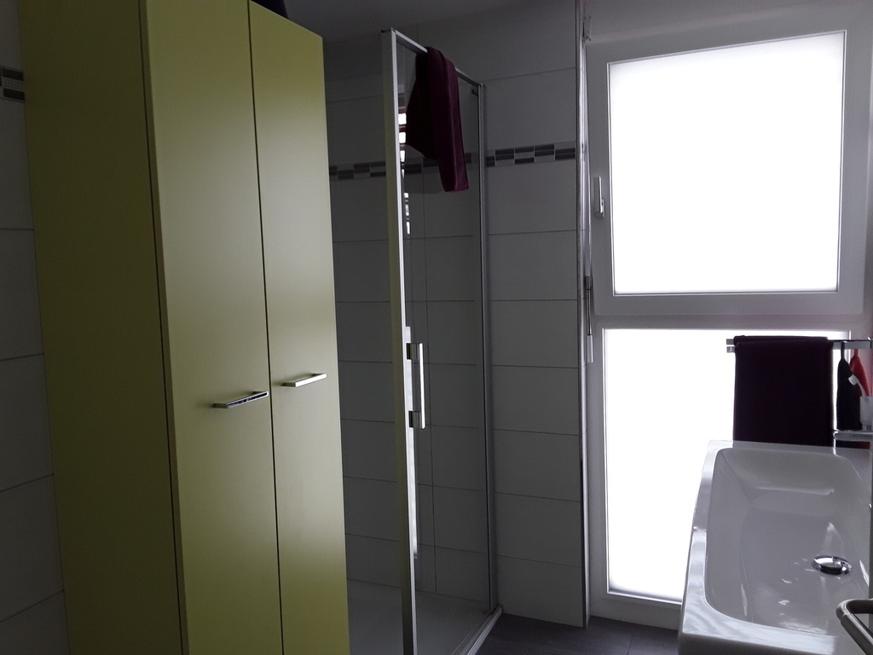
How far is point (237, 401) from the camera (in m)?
1.45
